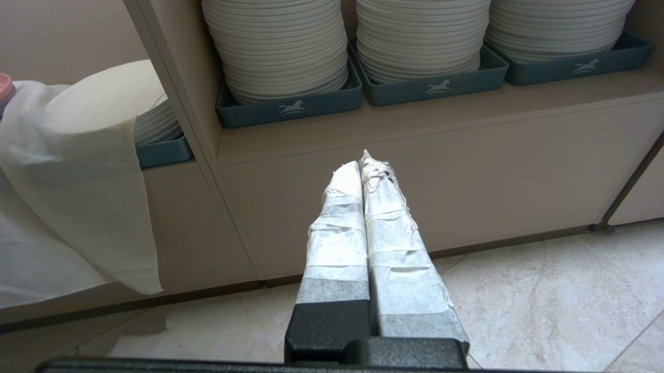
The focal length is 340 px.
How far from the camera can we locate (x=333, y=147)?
0.55 metres

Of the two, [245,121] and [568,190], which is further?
[568,190]

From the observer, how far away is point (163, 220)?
24.20 inches

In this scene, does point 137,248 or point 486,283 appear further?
point 486,283

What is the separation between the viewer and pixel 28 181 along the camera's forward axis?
0.52 meters

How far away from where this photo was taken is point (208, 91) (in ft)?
1.83

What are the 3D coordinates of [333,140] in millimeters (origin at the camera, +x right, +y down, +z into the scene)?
(0, -81, 552)

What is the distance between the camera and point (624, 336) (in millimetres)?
663

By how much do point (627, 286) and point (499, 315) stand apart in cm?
30.4

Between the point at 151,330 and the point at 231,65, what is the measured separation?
24.81 inches

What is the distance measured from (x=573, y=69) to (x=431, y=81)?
26.4 centimetres

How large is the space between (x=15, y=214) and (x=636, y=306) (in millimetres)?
1192

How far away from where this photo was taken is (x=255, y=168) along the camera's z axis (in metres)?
0.56

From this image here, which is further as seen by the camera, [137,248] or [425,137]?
[137,248]

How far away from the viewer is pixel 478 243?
795mm

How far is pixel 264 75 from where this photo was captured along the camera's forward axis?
0.56m

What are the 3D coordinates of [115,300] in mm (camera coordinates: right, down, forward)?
(-513, 264, 781)
